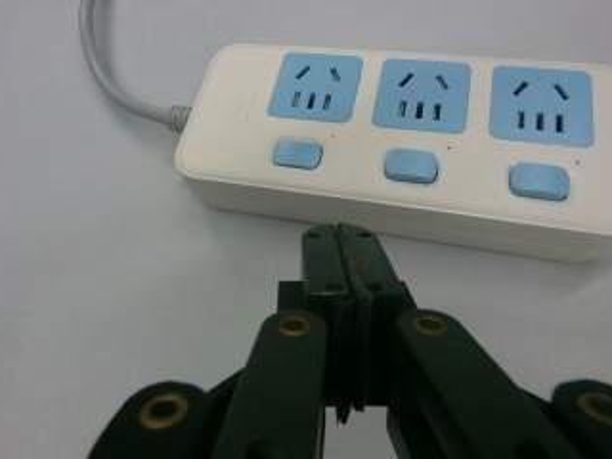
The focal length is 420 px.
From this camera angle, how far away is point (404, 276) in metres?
0.165

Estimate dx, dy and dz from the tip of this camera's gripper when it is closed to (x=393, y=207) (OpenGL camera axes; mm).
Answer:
(22, 15, -33)

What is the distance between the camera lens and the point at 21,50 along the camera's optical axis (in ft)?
0.826

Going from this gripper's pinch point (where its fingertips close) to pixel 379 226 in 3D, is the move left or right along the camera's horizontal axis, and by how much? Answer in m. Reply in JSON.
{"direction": "right", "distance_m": 0.020}

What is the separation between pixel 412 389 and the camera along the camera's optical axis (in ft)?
0.219

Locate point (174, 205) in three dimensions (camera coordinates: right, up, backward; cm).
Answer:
(-6.1, 1.1, -19.1)

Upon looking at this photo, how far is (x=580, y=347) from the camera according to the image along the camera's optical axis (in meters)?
0.147

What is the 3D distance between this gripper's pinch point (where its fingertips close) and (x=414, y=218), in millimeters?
50

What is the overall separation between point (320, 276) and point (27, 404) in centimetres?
15.0

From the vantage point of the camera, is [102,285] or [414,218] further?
[102,285]

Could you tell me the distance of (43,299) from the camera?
0.181 meters

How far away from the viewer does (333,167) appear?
15.3cm

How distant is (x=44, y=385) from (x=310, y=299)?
145mm

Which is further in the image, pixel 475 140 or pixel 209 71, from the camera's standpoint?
pixel 209 71

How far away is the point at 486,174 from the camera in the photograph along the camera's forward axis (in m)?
0.143

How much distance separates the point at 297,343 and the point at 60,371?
14.5 centimetres

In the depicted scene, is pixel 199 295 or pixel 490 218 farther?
pixel 199 295

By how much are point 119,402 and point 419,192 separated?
138 millimetres

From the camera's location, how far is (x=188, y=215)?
189mm

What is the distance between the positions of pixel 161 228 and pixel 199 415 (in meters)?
0.144

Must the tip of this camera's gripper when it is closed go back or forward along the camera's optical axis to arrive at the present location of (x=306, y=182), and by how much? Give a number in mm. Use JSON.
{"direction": "forward", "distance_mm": 39}

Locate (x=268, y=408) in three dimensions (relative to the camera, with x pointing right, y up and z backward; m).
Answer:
(-0.005, -0.023, -0.054)

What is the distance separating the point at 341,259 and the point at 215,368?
9.1 centimetres

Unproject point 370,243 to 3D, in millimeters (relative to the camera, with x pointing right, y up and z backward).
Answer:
(16, -4, -102)

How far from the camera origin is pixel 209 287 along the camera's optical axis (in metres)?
0.173
